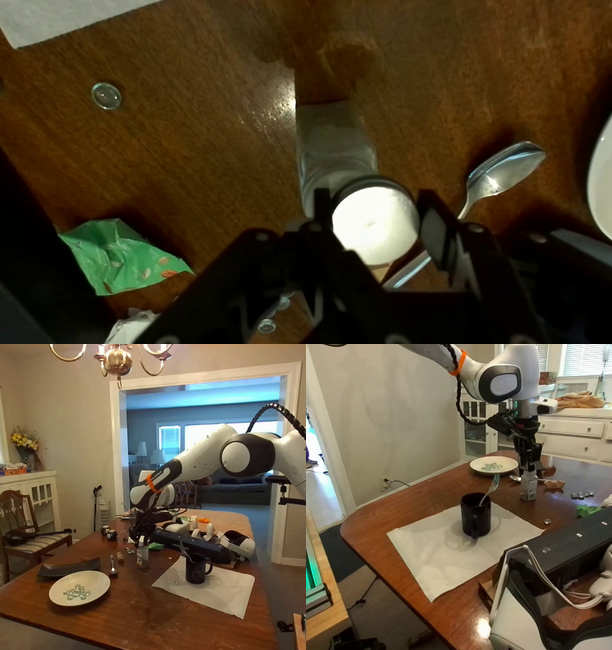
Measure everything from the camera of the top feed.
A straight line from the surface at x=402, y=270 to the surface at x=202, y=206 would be 19.1 centimeters long.
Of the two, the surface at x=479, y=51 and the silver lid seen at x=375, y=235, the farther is the surface at x=479, y=51.
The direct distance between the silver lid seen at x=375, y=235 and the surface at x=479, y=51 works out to 16.5 centimeters.
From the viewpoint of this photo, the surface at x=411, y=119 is 26.3 centimeters away.
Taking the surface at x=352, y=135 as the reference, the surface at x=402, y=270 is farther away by 12.2 centimeters.
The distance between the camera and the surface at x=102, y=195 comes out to 28.1 centimeters.
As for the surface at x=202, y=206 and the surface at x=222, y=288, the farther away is the surface at x=202, y=206.
